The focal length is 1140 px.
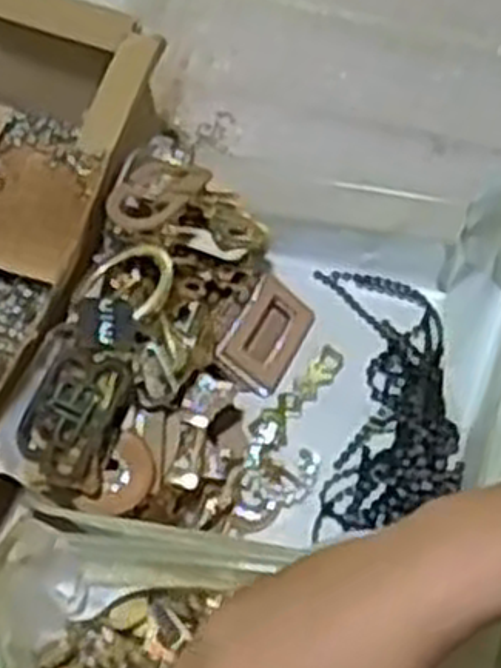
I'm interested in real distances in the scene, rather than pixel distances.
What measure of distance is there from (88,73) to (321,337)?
187mm

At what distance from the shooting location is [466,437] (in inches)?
21.22

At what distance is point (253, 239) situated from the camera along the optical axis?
553mm

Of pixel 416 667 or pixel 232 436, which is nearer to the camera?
pixel 416 667

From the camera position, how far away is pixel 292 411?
573mm

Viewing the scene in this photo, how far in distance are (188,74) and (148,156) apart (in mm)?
137

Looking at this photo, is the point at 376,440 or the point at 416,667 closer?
the point at 416,667

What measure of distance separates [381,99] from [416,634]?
0.376 m

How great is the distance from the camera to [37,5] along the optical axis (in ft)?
1.860

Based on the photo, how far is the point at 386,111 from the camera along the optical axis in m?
0.660

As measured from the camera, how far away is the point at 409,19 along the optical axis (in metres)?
0.687

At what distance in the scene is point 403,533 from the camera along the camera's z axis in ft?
1.260

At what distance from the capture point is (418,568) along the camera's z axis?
37.3 centimetres

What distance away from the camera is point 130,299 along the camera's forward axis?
0.532 metres

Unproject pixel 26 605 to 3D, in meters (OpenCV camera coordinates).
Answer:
(-0.089, 0.108, 0.475)

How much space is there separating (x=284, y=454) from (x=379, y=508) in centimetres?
5.9

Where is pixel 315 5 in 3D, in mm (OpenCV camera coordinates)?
(40, -205, 694)

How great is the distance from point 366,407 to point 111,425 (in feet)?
0.467

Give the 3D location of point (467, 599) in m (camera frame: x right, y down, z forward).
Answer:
(0.069, 0.083, 0.368)

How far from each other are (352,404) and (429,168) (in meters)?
0.153
